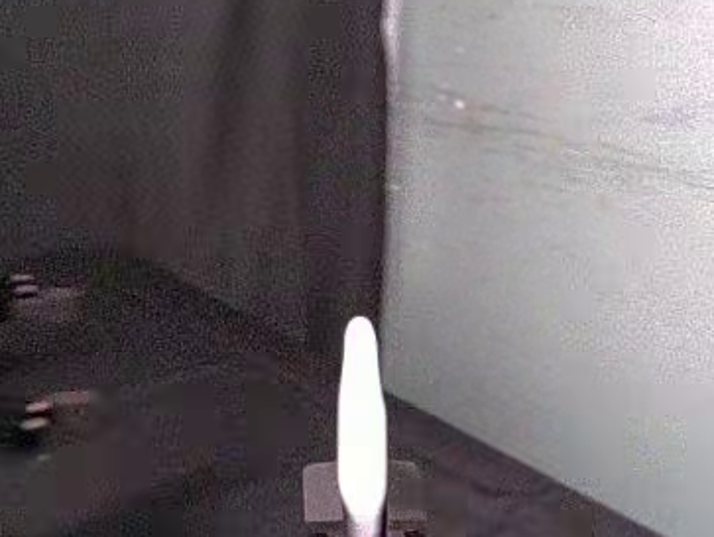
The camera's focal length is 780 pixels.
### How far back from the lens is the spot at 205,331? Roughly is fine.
~67 centimeters

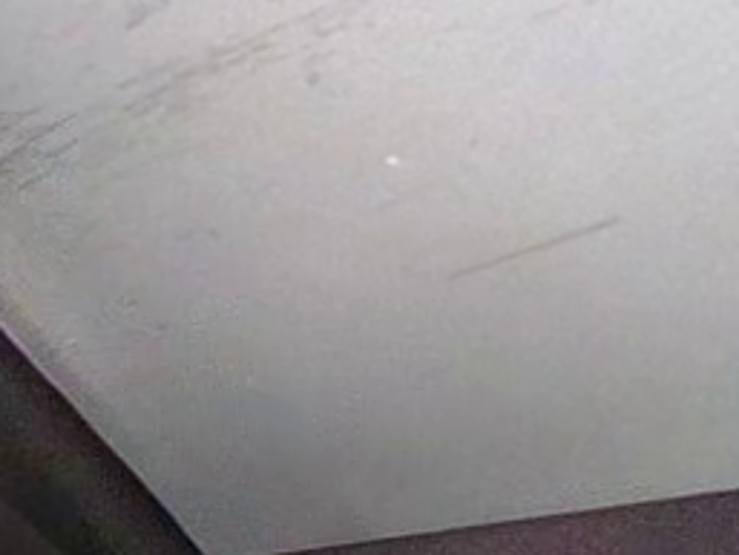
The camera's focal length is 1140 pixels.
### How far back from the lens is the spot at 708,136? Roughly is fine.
~64 centimeters

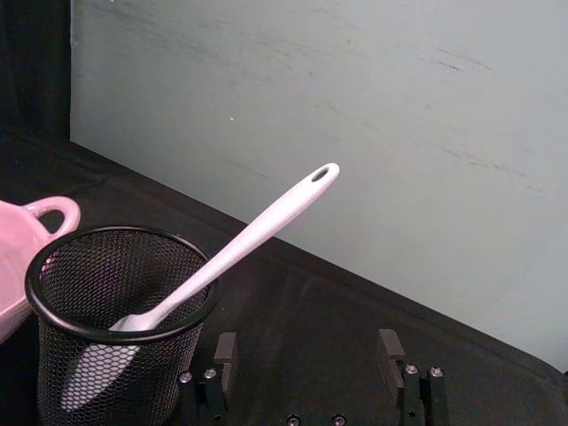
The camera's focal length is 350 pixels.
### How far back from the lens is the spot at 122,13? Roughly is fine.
~71 centimeters

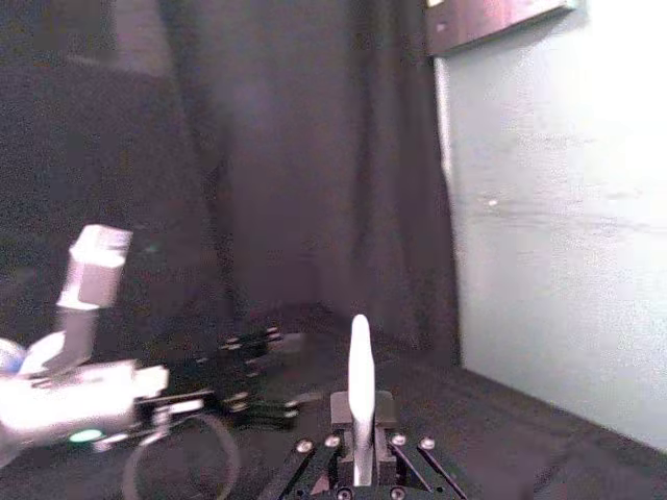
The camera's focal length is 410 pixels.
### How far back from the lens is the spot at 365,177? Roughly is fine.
~82 centimeters

